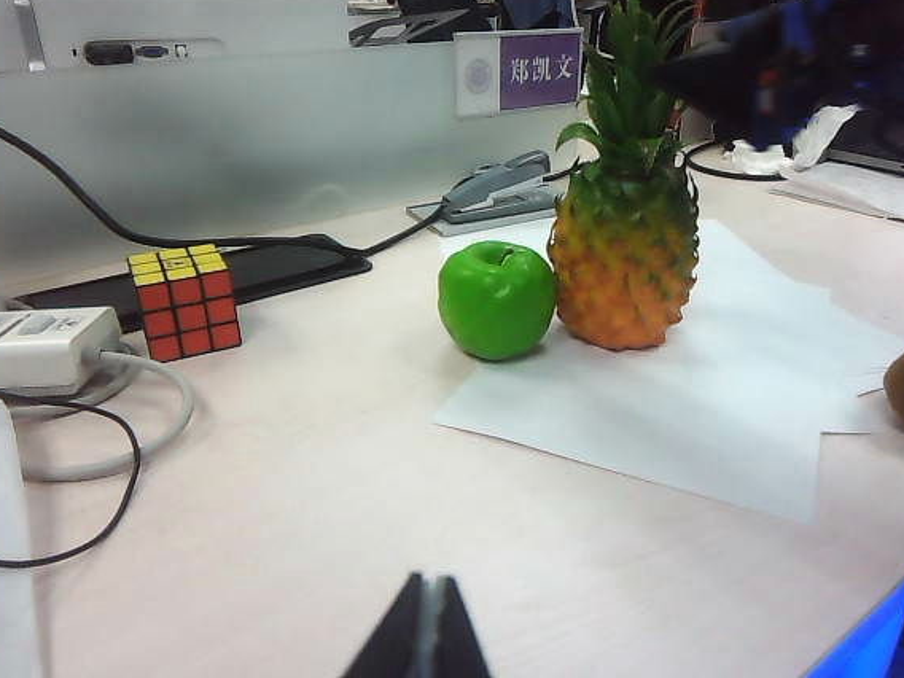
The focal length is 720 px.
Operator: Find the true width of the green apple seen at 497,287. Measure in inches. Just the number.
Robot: 3.0
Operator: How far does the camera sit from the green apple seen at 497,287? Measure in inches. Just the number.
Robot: 17.7
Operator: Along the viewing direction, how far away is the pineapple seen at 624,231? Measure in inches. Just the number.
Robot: 17.7
